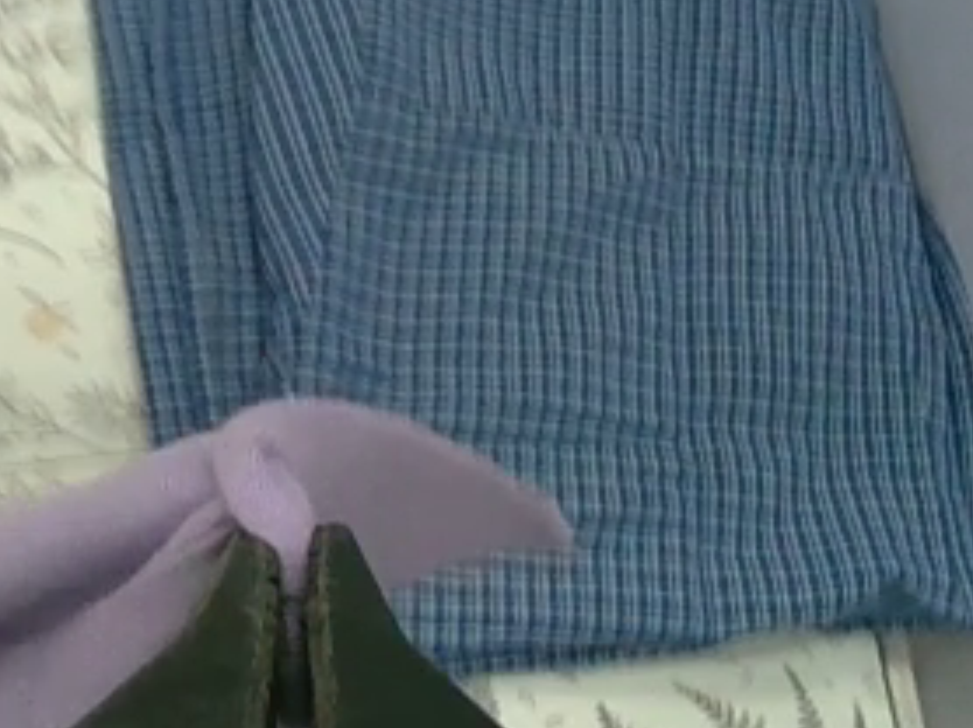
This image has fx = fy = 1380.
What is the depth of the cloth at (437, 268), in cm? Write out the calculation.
True size ≈ 29.8 cm
Edges: (134, 328), (910, 175)
Size in pixels = sqrt((910 - 134)^2 + (328 - 175)^2) = 791 px
Depth = focal length * true size / size in pixels = 1380 * 29.8 / 791 = 52.0 cm
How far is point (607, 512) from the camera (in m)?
0.450
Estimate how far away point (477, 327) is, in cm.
46.6
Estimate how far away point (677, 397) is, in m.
0.476
